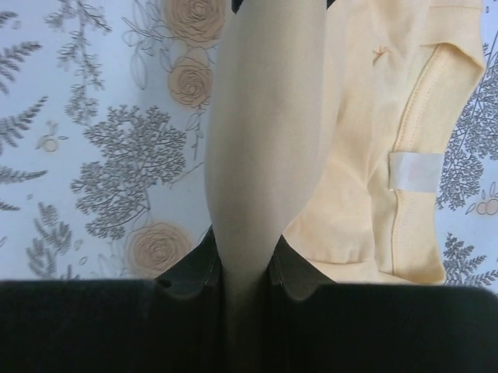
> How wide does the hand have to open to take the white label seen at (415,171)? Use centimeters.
Maybe 2.5 centimeters.
